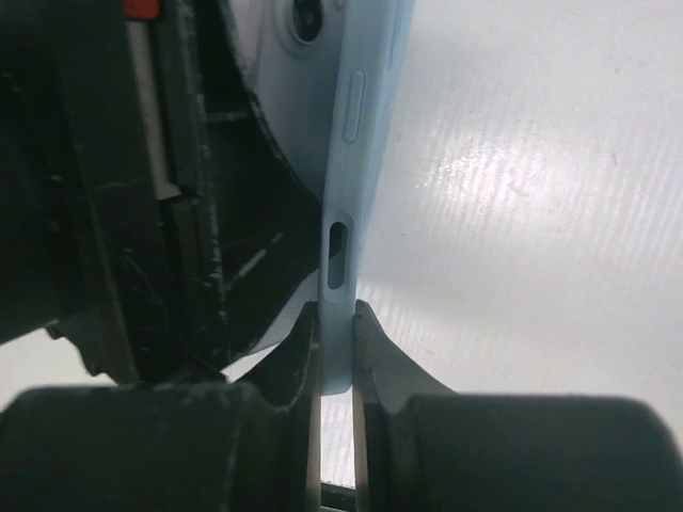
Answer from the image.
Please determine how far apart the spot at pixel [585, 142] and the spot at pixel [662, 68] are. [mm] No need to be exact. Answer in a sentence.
The spot at pixel [662, 68] lies at a distance from the spot at pixel [585, 142] of about 36 mm.

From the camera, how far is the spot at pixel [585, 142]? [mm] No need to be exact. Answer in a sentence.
The camera sees the spot at pixel [585, 142] at a depth of 168 mm.

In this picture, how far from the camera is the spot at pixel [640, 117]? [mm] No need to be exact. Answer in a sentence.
The camera is separated from the spot at pixel [640, 117] by 163 mm.

